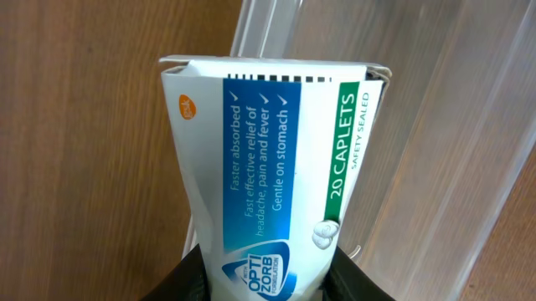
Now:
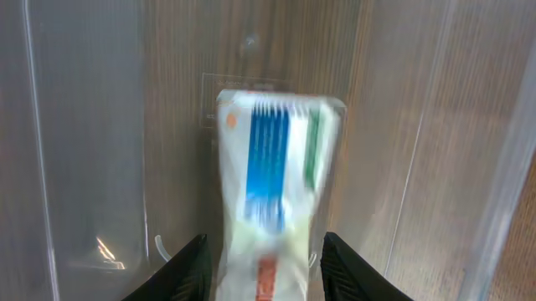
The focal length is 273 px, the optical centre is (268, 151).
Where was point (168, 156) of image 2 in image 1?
hidden
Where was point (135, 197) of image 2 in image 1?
hidden
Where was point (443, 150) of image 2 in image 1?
[469, 192]
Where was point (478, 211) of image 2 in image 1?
[489, 243]
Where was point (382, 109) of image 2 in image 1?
[429, 154]
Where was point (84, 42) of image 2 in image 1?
hidden
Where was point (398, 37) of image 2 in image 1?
[450, 108]
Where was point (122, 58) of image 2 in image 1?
hidden
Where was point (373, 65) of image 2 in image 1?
[429, 123]
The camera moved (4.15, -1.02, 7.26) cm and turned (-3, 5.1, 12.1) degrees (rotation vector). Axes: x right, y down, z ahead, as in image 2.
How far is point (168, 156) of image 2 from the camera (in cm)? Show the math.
Match in image 1: hidden, so can't triangulate
Depth ≈ 16.0 cm
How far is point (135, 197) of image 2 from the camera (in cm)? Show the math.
Match in image 1: hidden, so can't triangulate
Depth ≈ 16.6 cm
